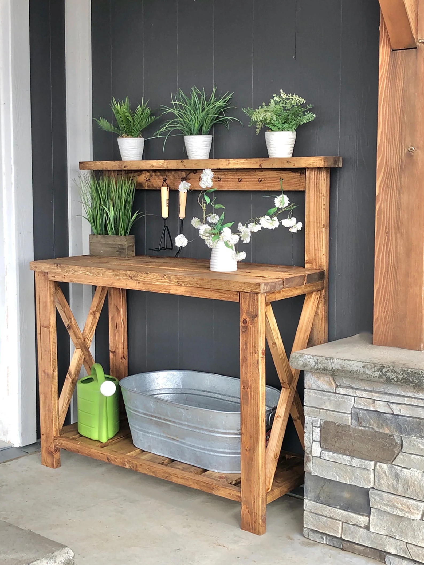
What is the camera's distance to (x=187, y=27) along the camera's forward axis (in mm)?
3287

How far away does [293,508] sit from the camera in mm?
2871

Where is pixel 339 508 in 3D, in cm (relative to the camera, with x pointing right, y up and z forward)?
(47, -83, 247)

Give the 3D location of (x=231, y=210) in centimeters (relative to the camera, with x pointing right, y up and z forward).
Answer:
(9, 35, 322)

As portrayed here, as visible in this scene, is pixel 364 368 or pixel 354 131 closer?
pixel 364 368

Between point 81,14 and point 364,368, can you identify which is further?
point 81,14

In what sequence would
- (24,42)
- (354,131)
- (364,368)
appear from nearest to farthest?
(364,368)
(354,131)
(24,42)

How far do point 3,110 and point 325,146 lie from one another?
163 cm

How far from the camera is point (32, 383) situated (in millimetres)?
3584

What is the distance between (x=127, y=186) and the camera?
3398 millimetres

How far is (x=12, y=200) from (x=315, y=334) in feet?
5.51

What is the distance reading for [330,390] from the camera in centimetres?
246

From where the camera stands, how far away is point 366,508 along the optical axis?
2.40m

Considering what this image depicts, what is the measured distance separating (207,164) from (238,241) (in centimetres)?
39

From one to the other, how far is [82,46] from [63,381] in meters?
1.86

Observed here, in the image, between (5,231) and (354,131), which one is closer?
(354,131)

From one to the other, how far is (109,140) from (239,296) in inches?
60.6

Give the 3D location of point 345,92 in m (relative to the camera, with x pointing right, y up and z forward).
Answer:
(0.56, 0.80, 2.81)

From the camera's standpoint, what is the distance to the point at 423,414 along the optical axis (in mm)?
2232

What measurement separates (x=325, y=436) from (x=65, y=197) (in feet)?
6.66

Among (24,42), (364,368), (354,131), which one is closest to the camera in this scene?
(364,368)

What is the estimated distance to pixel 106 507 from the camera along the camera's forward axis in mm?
2875

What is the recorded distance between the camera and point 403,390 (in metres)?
2.27
